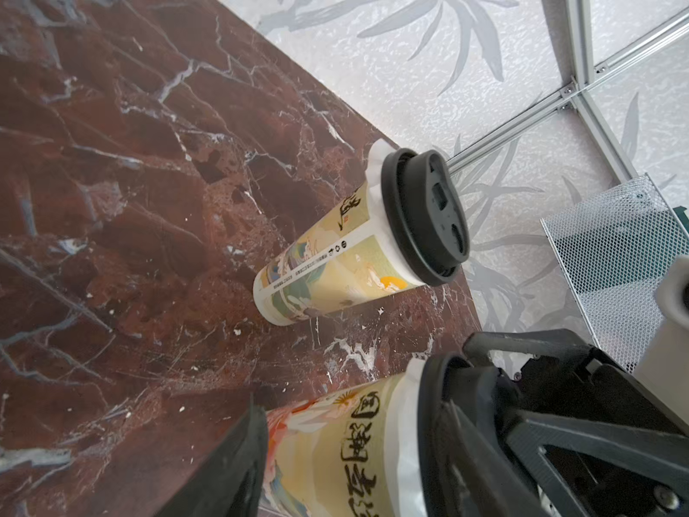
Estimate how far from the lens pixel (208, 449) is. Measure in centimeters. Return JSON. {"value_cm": 20.8}
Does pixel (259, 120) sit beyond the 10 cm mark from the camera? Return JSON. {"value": true}
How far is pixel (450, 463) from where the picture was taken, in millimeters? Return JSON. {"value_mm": 80}
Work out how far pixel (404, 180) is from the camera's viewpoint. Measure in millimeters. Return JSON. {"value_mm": 171}
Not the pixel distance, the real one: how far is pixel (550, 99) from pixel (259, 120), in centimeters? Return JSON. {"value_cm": 72.2}
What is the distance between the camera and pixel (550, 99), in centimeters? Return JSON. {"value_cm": 69.4}
